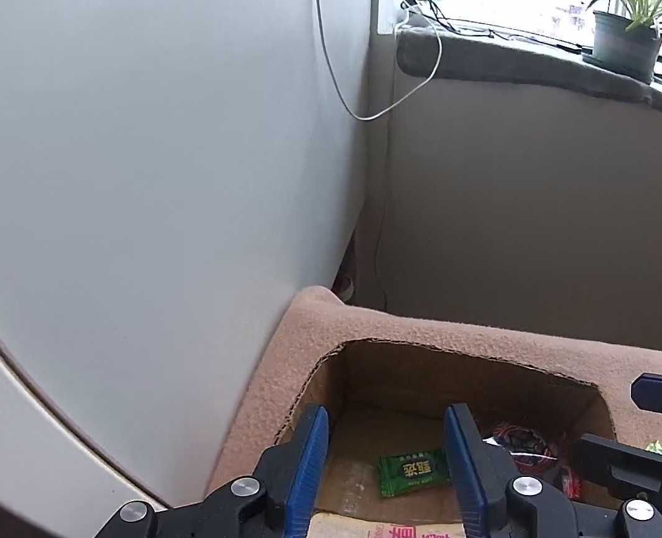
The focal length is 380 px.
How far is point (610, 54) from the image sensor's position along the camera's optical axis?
47.3cm

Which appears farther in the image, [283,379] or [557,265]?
[557,265]

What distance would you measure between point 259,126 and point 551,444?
0.928ft

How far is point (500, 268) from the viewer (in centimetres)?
72.8

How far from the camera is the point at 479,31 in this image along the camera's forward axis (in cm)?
71.0

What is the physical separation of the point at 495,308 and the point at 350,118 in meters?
0.532

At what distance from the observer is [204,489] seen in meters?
0.213

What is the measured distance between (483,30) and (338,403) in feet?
2.975

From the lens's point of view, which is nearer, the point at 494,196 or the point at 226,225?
the point at 226,225

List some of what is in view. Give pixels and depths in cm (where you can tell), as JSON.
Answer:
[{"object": "white wall", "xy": [144, 151], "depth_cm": 15.2}, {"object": "potted plant", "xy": [624, 38], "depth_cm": 43.3}, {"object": "green candy", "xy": [414, 472], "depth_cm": 19.6}, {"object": "red-edged clear packet", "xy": [522, 444]}]

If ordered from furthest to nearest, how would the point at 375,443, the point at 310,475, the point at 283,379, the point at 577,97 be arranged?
the point at 577,97 > the point at 283,379 > the point at 375,443 > the point at 310,475

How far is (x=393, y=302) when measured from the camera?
2.841 ft

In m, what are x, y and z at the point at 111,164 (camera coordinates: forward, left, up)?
(0.132, 0.089, 0.044)

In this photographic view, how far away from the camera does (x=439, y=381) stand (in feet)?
0.728

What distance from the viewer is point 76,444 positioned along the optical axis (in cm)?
10.9

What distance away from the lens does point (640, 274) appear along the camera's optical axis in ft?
2.033

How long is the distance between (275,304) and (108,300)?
0.664 feet

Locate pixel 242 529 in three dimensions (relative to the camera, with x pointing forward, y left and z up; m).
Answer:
(0.064, 0.020, -0.052)
